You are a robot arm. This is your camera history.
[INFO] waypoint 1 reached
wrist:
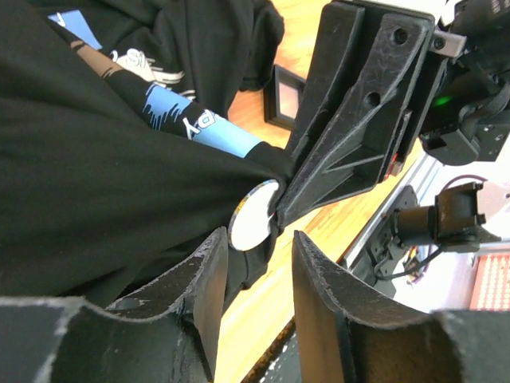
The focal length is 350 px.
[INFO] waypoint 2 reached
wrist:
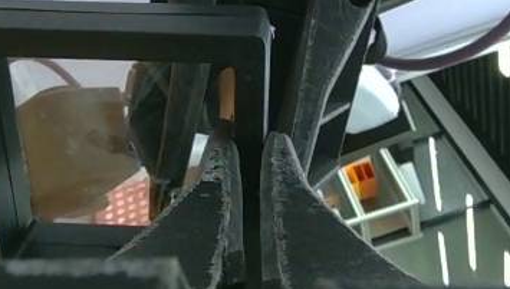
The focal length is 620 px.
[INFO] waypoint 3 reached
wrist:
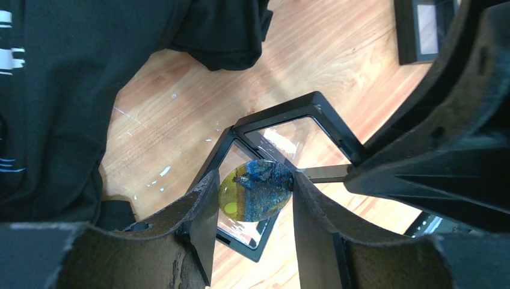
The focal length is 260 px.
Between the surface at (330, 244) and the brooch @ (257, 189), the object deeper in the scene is the brooch @ (257, 189).
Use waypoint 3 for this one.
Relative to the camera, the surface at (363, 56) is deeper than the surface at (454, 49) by 16 cm.
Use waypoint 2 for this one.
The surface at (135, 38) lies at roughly 13 cm from the camera.
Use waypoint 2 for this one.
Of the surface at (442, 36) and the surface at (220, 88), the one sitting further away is the surface at (442, 36).
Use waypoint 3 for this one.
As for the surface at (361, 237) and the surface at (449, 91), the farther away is the surface at (449, 91).
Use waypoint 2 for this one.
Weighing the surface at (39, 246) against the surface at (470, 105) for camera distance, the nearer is the surface at (39, 246).
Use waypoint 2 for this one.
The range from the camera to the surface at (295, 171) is 12 cm.
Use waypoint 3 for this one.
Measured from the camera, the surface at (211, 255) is 12 cm away.
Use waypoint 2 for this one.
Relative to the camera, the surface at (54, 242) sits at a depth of 17 cm.
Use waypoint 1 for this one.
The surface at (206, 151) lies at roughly 18 cm from the camera.
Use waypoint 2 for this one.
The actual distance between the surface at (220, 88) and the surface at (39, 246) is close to 6 cm.
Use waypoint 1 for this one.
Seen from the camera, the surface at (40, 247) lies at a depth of 19 cm.
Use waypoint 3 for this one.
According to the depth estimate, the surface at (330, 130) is 13 cm from the camera.
